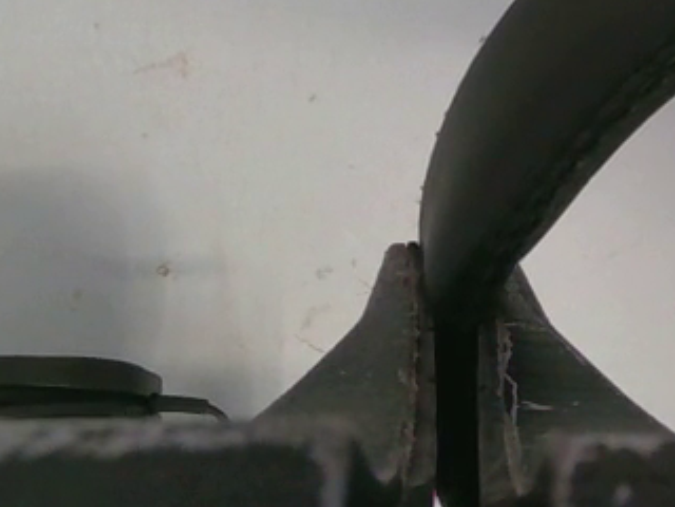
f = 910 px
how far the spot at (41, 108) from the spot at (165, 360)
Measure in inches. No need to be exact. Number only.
4
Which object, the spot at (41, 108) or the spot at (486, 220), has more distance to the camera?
spot at (41, 108)
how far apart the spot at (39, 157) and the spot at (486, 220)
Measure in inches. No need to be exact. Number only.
10
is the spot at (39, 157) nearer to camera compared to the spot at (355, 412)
No
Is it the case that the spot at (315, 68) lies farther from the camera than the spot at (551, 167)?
Yes
